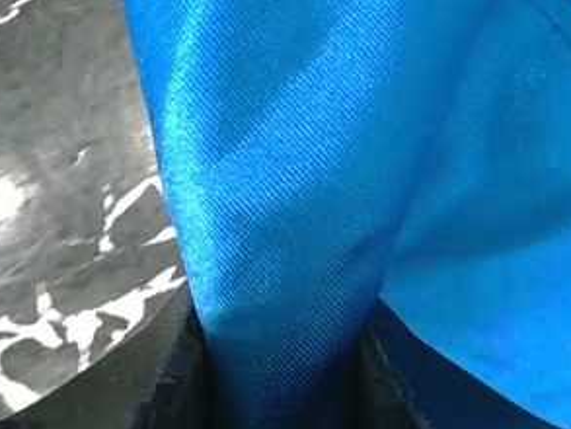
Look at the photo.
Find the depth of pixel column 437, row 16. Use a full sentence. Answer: The range from the camera to pixel column 437, row 16 is 10.2 centimeters.
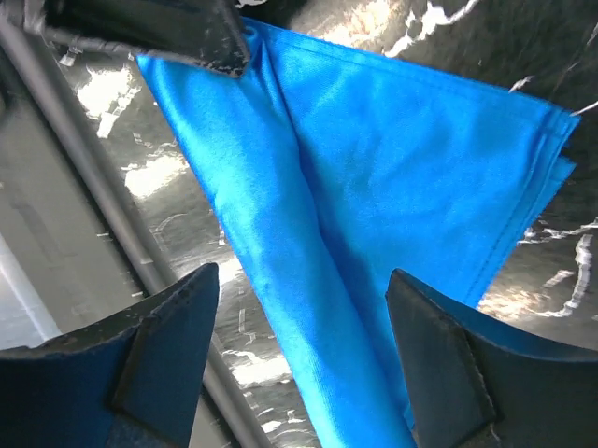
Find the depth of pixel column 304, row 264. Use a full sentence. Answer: The range from the camera to pixel column 304, row 264 is 17.1 centimeters.
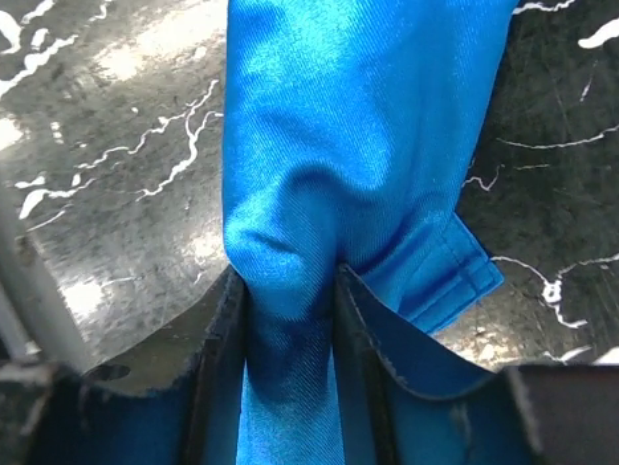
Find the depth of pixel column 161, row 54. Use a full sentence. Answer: The range from the camera to pixel column 161, row 54 is 14.7 centimeters.
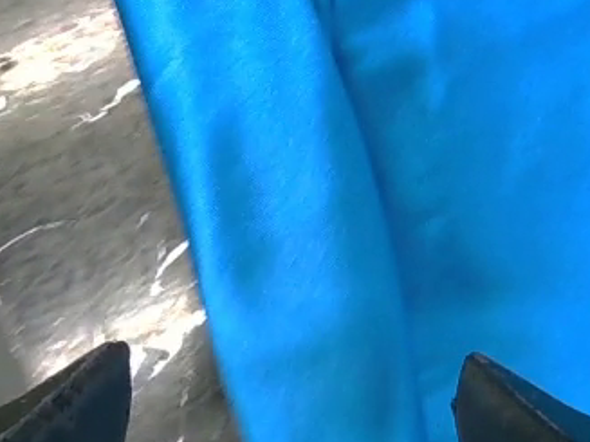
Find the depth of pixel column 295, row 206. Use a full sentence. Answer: The range from the camera to pixel column 295, row 206 is 17.2 centimeters.
